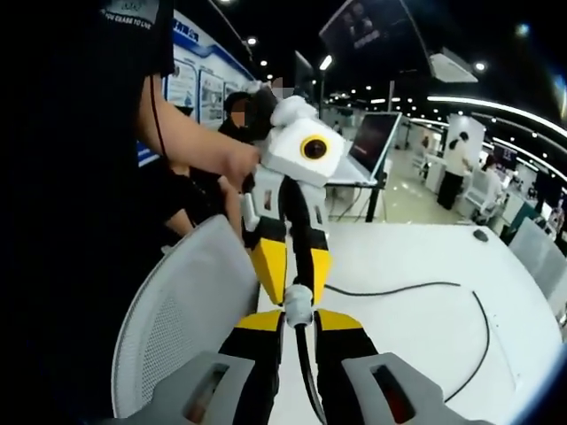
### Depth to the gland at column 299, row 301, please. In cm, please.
11.5

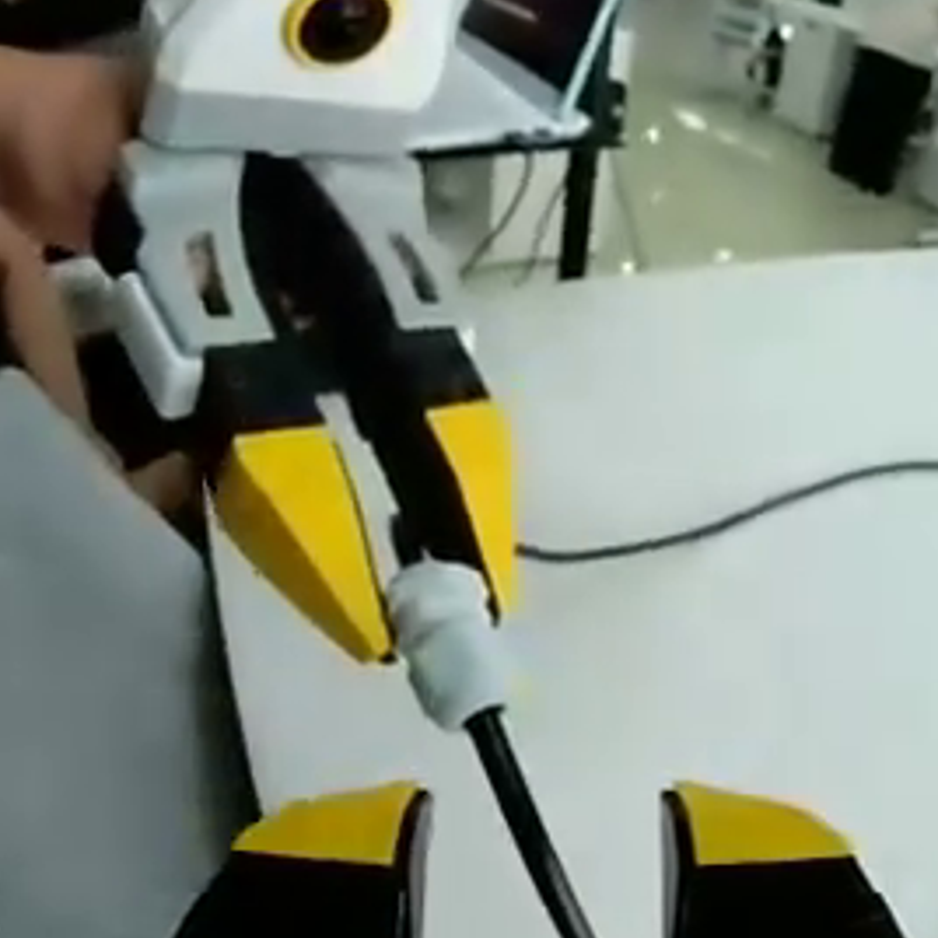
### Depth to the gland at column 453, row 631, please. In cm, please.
13.4

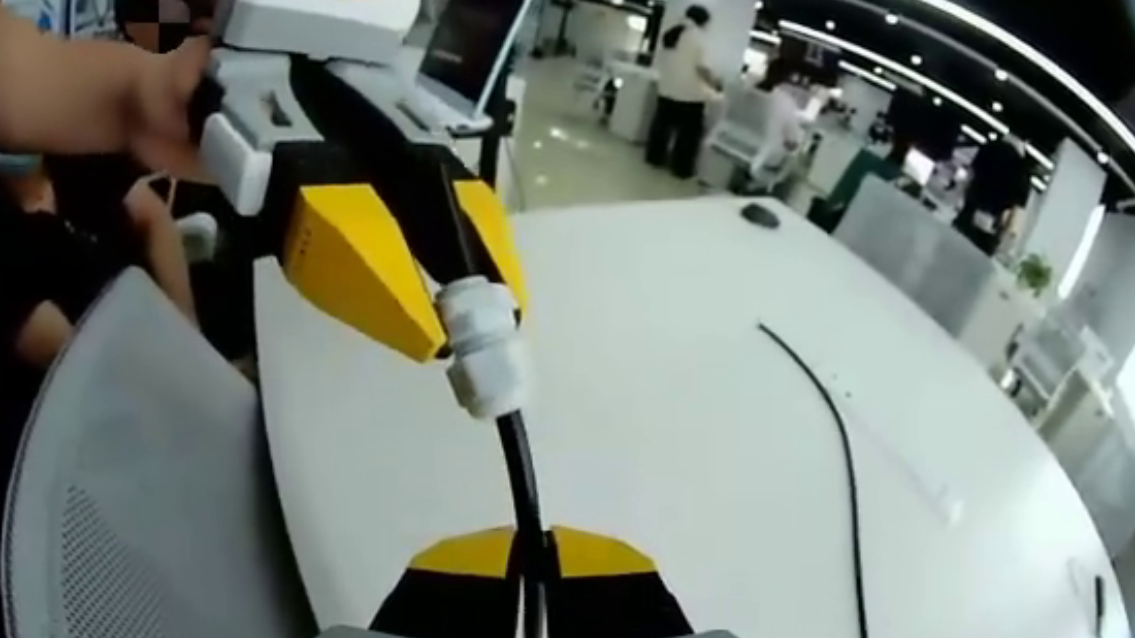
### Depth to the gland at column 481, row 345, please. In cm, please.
9.7

